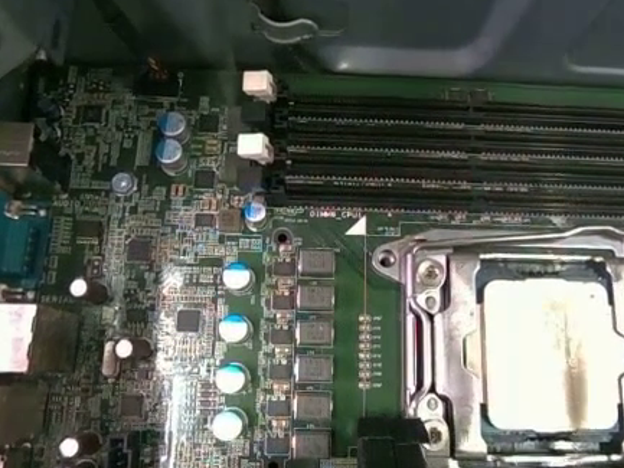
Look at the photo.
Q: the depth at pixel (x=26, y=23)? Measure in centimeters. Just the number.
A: 13.6
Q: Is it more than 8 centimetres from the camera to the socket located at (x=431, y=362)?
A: yes
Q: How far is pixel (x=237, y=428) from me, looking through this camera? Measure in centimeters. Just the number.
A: 16.0
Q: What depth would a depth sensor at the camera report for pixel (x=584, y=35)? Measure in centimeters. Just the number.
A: 16.7
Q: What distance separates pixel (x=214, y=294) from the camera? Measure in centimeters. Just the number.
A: 17.6
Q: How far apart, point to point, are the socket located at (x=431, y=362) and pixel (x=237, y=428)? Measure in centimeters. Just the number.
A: 5.8
